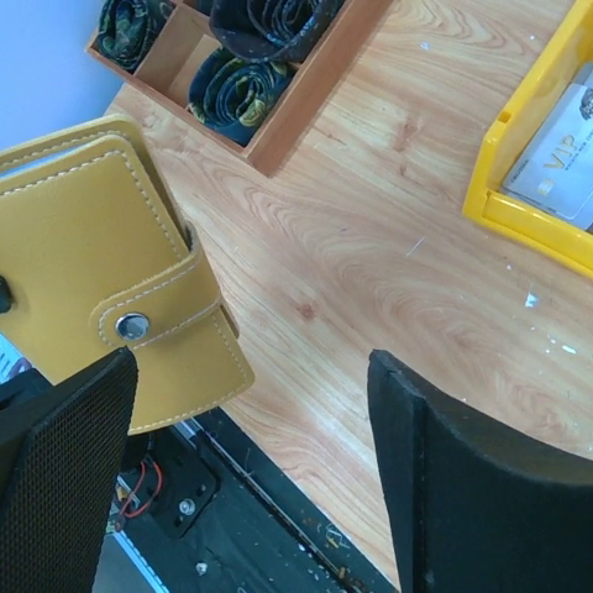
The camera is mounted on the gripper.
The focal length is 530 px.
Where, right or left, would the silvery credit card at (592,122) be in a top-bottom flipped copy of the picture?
Right
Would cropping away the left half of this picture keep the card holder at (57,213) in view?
No
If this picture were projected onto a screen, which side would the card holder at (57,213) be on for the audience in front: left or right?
Left
